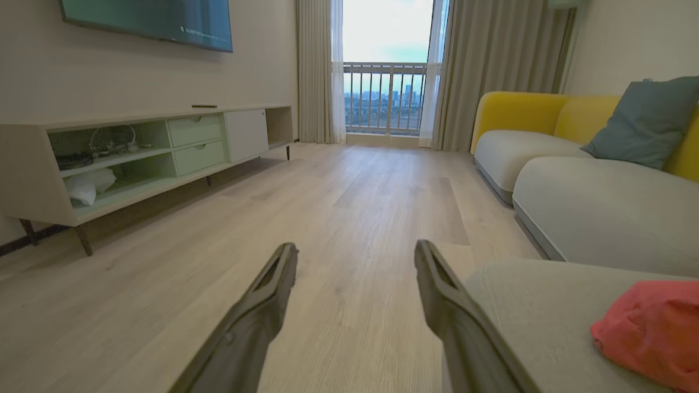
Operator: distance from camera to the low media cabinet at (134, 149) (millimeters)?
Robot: about 1297 millimeters
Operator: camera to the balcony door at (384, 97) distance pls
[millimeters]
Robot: about 3885 millimeters
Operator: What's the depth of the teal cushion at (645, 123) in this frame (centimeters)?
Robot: about 127.9 centimeters
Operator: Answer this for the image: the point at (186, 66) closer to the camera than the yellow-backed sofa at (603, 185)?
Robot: no
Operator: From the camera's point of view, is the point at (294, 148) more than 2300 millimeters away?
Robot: yes
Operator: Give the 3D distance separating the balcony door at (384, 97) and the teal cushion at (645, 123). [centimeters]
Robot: about 291.3 centimeters
